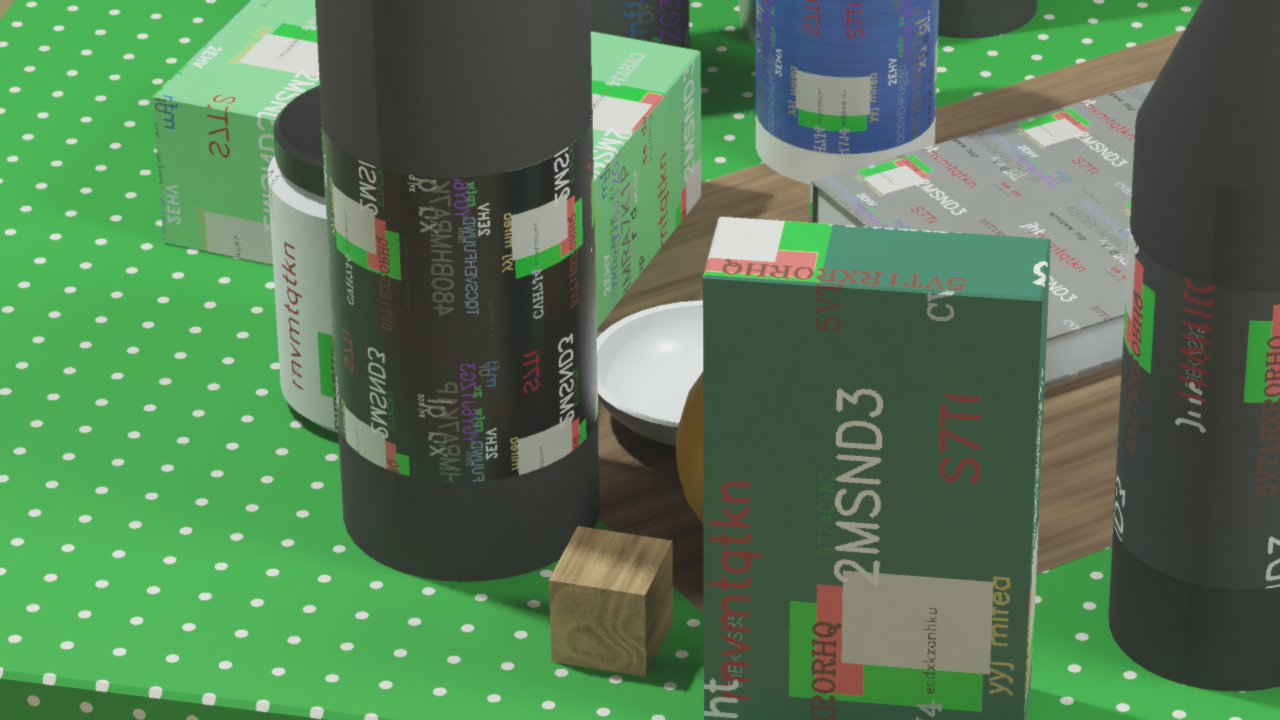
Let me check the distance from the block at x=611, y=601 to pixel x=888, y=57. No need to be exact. 0.3 metres
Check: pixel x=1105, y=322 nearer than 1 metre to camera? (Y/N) N
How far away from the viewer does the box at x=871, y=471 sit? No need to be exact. 1.4 metres
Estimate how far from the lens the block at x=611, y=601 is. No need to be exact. 1.4 metres
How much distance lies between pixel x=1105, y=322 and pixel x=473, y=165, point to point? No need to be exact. 0.3 metres
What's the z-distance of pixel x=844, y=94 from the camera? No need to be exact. 1.7 metres
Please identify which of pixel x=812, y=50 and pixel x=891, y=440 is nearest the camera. pixel x=891, y=440
